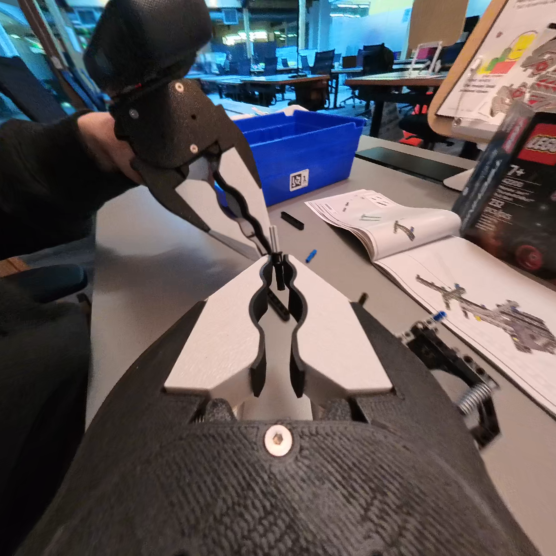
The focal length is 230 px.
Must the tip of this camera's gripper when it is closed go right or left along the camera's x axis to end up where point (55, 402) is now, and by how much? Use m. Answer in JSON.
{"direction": "left", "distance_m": 0.159}

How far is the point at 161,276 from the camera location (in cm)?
28.6

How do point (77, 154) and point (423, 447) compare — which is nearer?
point (423, 447)

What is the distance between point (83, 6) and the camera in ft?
12.466

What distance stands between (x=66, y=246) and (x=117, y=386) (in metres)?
2.156

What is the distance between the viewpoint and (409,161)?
54.2 centimetres

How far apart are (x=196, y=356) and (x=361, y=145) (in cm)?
76.1

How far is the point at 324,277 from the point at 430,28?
6.787ft

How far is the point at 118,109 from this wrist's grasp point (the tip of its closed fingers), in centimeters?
15.0

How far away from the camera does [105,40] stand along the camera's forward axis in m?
0.110

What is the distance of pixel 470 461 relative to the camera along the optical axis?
50mm

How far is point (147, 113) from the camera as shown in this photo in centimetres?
16.6

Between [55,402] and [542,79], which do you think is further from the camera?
[542,79]

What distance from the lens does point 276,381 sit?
184 millimetres

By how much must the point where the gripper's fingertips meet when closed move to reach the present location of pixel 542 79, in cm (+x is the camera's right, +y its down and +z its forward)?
(32.6, -23.0, 13.5)

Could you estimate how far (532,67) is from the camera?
0.966ft

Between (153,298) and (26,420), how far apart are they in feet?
0.433

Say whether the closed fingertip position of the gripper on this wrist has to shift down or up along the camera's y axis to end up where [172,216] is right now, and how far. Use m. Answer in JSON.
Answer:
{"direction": "up", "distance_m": 0.092}

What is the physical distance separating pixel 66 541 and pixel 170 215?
0.427m

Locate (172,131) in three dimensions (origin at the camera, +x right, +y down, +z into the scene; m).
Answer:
(-0.079, -0.109, 0.174)

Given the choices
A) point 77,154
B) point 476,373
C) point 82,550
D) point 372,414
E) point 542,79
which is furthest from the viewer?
point 542,79

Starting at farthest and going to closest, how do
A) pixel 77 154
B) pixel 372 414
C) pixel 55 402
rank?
pixel 77 154
pixel 55 402
pixel 372 414

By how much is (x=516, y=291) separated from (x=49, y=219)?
47.9 cm

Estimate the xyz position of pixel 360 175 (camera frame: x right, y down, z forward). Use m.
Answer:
(0.174, -0.215, 0.492)

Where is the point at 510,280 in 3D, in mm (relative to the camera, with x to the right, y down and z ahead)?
(247, 2, 247)

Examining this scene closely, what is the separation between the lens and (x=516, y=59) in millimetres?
308

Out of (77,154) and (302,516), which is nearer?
(302,516)
